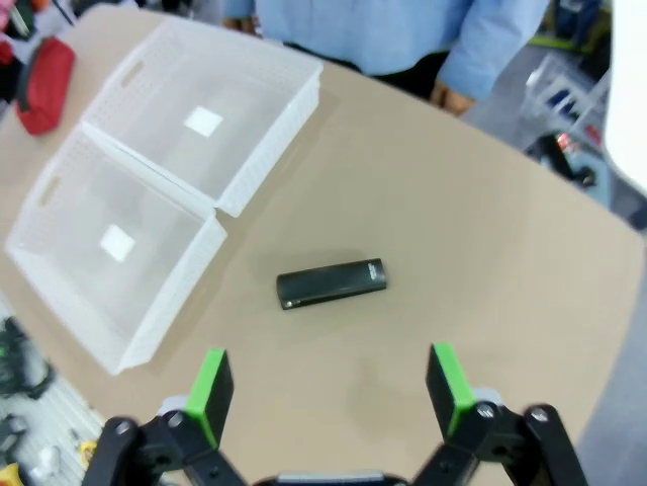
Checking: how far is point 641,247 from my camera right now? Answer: Its depth is about 37.9 cm.
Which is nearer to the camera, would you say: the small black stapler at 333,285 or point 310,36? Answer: Looks like the small black stapler at 333,285.
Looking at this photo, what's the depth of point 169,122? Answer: The depth is 48.8 cm.
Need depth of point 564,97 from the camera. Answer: I'd say 135.5 cm.
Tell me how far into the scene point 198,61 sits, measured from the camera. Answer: Roughly 50.3 cm.
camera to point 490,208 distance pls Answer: I'd estimate 41.5 cm.
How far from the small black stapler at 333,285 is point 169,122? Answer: About 35.0 cm apart.
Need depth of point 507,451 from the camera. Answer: Roughly 8.6 cm from the viewpoint.
